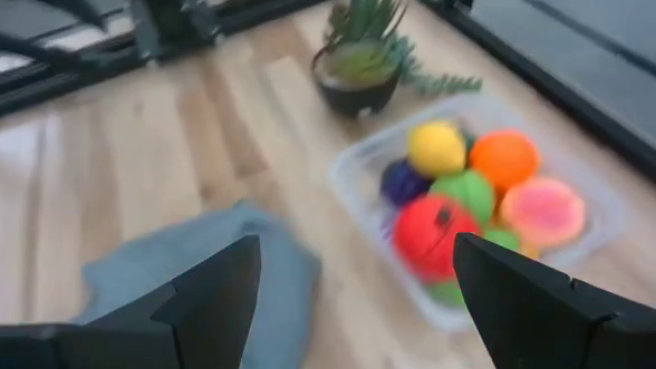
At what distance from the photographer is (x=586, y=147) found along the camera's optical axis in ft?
1.229

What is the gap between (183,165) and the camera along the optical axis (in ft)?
1.386

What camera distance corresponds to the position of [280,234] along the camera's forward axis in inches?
12.12

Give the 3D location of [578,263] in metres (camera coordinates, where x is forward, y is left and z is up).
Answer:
(0.307, -0.212, -0.067)

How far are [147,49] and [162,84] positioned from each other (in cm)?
6.2

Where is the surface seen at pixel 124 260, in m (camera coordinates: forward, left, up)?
(0.298, 0.170, -0.063)

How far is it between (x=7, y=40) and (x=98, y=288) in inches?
15.50

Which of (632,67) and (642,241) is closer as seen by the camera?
(642,241)

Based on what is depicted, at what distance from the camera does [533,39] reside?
1.873 metres

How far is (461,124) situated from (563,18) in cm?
207.4

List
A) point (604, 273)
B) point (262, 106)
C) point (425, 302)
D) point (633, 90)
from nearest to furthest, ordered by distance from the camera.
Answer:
point (425, 302), point (604, 273), point (262, 106), point (633, 90)

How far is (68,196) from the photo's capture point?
41.3 centimetres

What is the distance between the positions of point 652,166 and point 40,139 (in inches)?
27.78

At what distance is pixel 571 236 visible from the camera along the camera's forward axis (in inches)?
9.89

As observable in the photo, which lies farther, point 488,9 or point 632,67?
point 488,9

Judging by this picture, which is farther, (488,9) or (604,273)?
(488,9)

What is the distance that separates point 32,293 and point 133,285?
0.162 metres

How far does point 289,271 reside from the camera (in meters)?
0.287

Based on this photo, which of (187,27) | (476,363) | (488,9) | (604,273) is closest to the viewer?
(476,363)

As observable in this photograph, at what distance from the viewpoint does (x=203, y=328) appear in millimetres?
68

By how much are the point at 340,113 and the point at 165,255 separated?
0.240 meters

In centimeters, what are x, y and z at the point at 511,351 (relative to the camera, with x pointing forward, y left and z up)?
(8.0, -4.1, -3.7)

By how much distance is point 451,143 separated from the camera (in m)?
0.287
